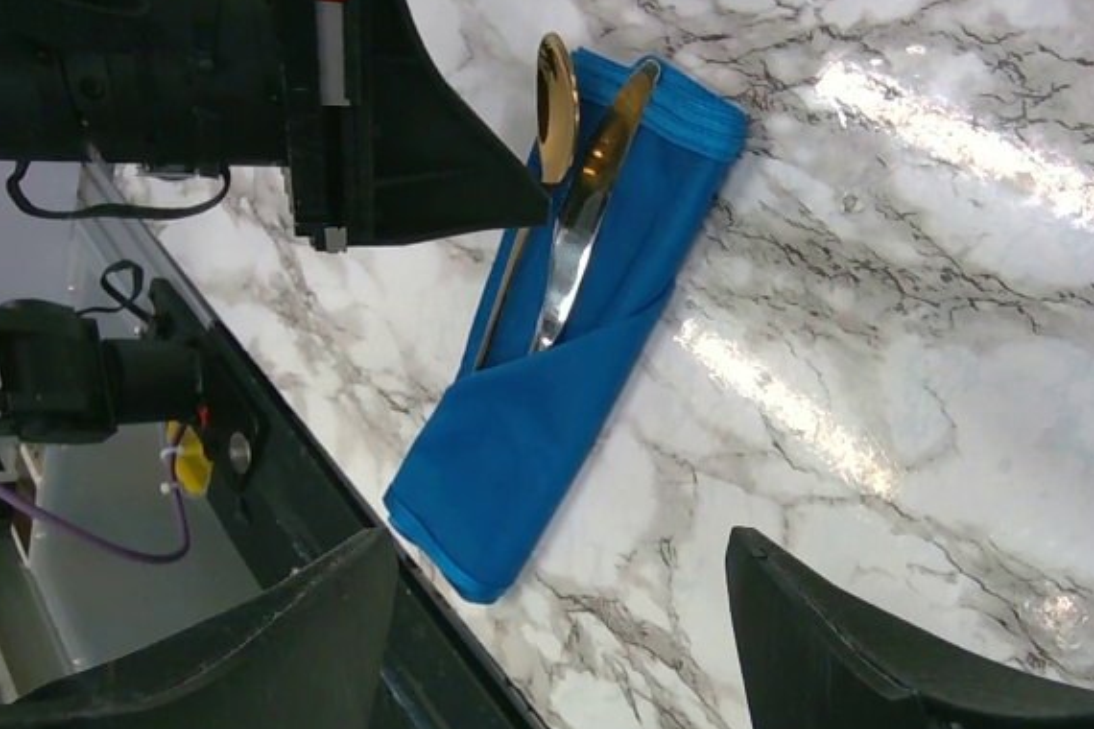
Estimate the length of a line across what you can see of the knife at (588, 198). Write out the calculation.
True span ≈ 12.2 cm
Edges: (531, 352), (637, 70)
Span in the image = √((637 - 531)² + (352 - 70)²) = 301 px
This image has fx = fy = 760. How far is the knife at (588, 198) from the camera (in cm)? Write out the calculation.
Distance = focal length × true span / span in the image = 760 × 12.2 / 301 = 30.8 cm
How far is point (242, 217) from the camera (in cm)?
51.8
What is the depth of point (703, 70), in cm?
28.4
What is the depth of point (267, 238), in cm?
50.0
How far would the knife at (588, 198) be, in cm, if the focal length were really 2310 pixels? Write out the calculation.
Distance = focal length × true span / span in the image = 2310 × 12.2 / 301 = 93.6 cm
